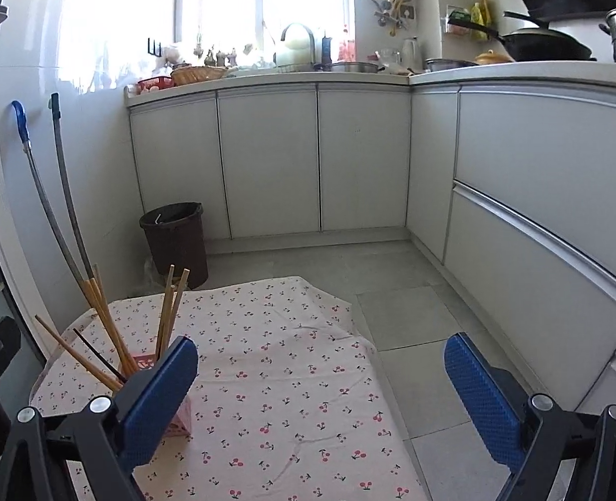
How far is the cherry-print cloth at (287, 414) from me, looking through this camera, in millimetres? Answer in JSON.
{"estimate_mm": 381}

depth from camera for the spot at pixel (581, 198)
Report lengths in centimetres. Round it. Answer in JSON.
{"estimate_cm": 41}

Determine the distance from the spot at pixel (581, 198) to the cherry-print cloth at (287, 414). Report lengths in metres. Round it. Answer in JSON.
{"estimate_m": 0.64}

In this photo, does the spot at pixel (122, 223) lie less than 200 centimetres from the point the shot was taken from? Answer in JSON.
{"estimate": true}

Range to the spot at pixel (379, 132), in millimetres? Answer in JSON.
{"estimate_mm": 1205}

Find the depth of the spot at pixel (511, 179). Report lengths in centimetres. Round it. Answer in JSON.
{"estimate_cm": 64}

